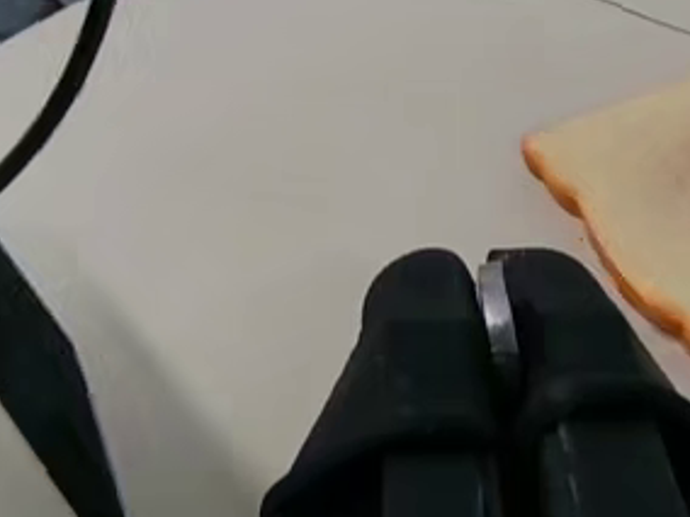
point (445,224) vs point (557,260) nearer camera - Point (557,260)
range point (632,200) to point (487,217) - 51 millimeters
point (632,200) range from camera - 287 millimeters
